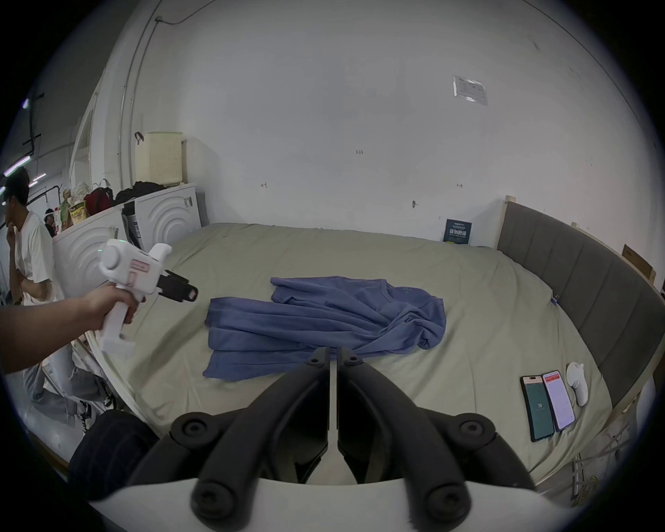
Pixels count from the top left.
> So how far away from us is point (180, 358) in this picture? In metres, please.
It's 0.32 metres away.
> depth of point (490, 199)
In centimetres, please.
91 centimetres or so.
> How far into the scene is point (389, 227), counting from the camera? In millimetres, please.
Point (389, 227) sits about 1162 millimetres away.
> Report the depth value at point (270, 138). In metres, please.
Roughly 1.08 metres.
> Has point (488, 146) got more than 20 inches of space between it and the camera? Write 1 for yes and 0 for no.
1
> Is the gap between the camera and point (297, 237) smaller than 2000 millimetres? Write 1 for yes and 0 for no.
1
